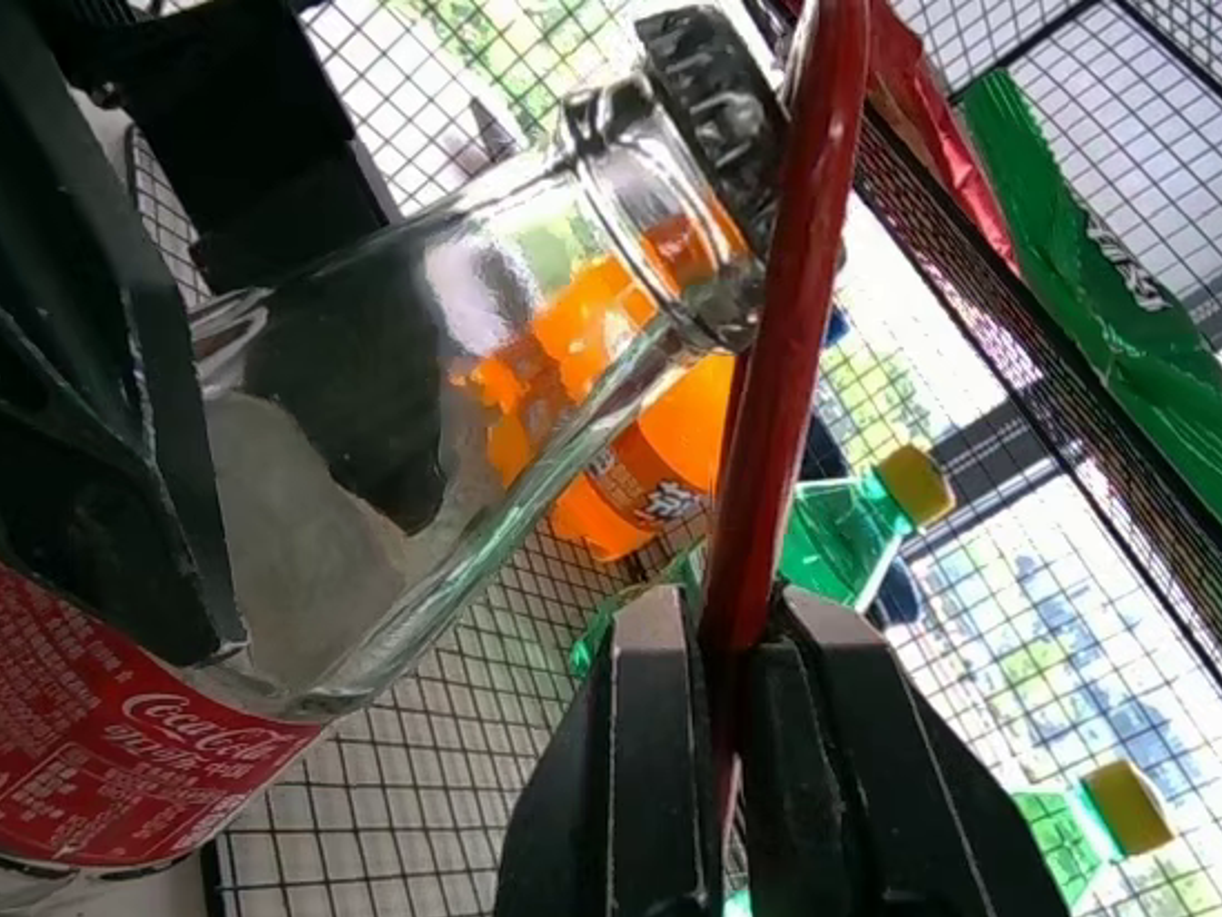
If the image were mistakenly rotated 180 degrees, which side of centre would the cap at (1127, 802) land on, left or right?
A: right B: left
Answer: B
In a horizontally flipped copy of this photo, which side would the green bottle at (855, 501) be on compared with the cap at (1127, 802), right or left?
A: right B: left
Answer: A
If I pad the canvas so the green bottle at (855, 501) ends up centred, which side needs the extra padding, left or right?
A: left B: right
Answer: B
